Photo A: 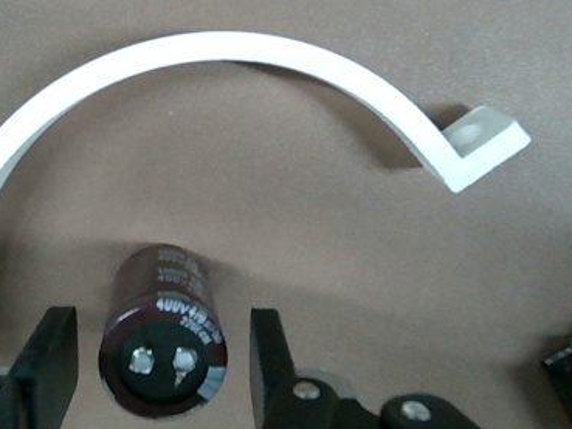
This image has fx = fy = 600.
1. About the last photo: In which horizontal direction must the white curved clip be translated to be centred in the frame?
right
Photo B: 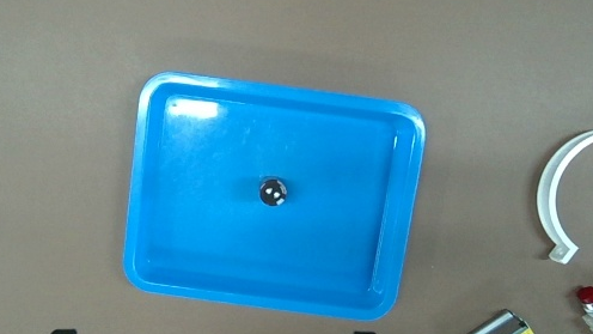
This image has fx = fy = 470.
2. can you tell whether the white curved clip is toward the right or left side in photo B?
right
